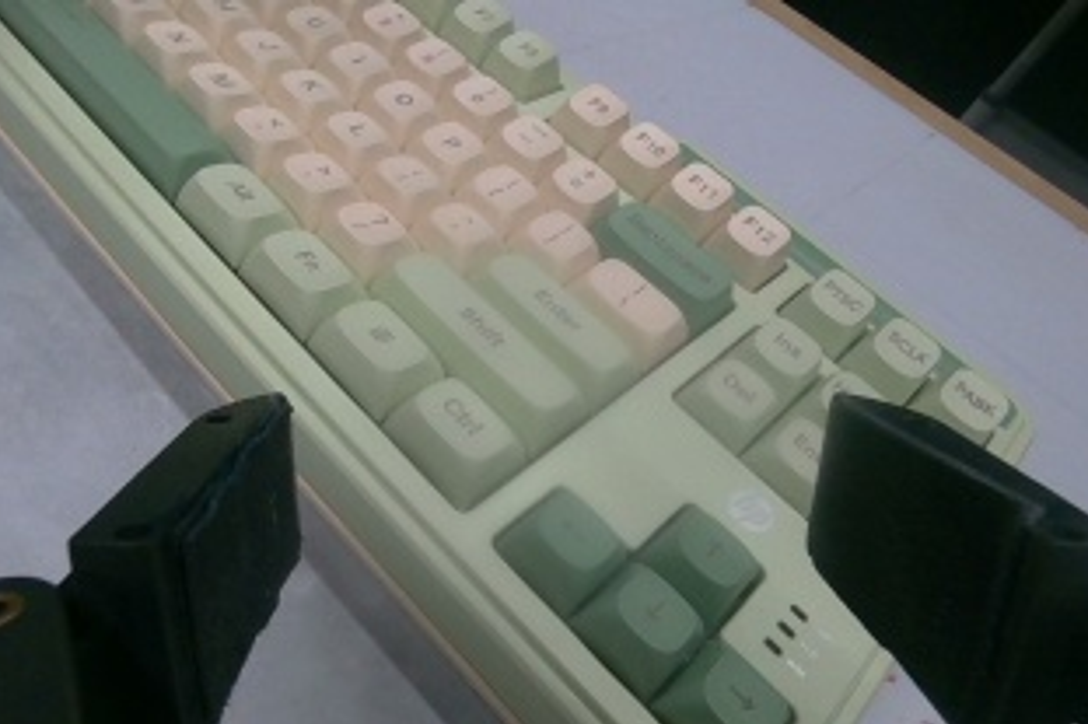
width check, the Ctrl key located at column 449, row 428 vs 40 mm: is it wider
nope
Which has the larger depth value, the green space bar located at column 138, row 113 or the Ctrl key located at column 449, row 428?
the green space bar
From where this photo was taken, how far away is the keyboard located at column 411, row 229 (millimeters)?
approximately 174 mm
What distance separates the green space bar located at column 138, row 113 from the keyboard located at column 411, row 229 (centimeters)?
approximately 6.5 cm
